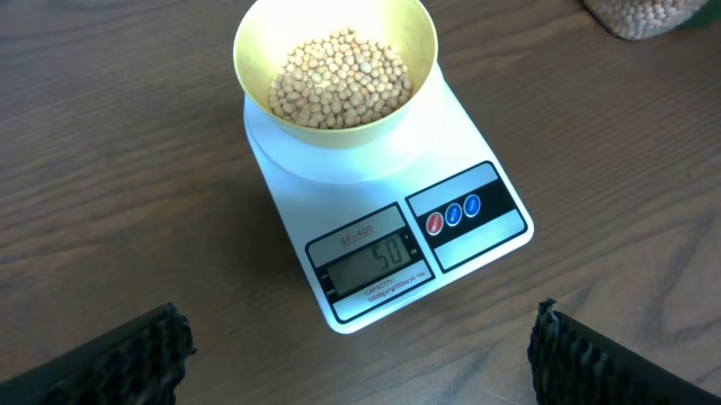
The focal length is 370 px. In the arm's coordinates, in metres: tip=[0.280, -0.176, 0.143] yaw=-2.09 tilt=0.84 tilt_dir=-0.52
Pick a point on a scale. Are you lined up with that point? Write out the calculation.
Scale: at (473, 134)
Going straight down, the gripper lands at: (360, 343)
Offset right in the picture ≈ 0.079 m
Offset up in the picture ≈ 0.140 m
Picture right, in the arm's axes = (cos(yaw), sin(yaw)) = (cos(-2.09), sin(-2.09)) = (-0.496, -0.868)
Picture up, in the arm's axes = (-sin(yaw), cos(yaw)) = (0.868, -0.496)
Move = offset right × picture right + offset up × picture up = 0.079 × (-0.496, -0.868) + 0.140 × (0.868, -0.496) = (0.082, -0.138) m
New position = tip + move = (0.280, -0.176) + (0.082, -0.138) = (0.362, -0.314) m
Length of the move = √(0.082² + (-0.138)²) = 0.161 m
Lined up (within 0.02 m)? 0.161 ≥ 0.02, so no
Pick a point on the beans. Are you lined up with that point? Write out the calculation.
Beans: at (341, 78)
Going straight down, the gripper lands at: (360, 343)
Offset right in the picture ≈ -0.015 m
Offset up in the picture ≈ 0.164 m
Picture right, in the arm's axes = (cos(yaw), sin(yaw)) = (cos(-2.09), sin(-2.09)) = (-0.496, -0.868)
Picture up, in the arm's axes = (-sin(yaw), cos(yaw)) = (0.868, -0.496)
Move = offset right × picture right + offset up × picture up = -0.015 × (-0.496, -0.868) + 0.164 × (0.868, -0.496) = (0.150, -0.068) m
New position = tip + move = (0.280, -0.176) + (0.150, -0.068) = (0.430, -0.244) m
Length of the move = √(0.150² + (-0.068)²) = 0.165 m
Lined up (within 0.02 m)? 0.165 ≥ 0.02, so no
